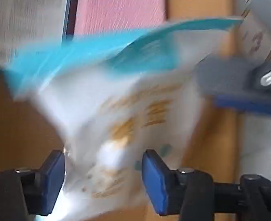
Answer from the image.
| the spot at pixel (113,12) vs the bag at (122,117) depth delta | 121 mm |
| the spot at pixel (206,166) distance from lens | 202 mm |
| the spot at pixel (76,148) depth (from camera) | 142 mm |
| camera range to the spot at pixel (95,187) | 145 mm |
| sensor-to-spot at pixel (130,20) distance | 267 mm |
| the spot at pixel (262,21) depth estimate | 378 mm |
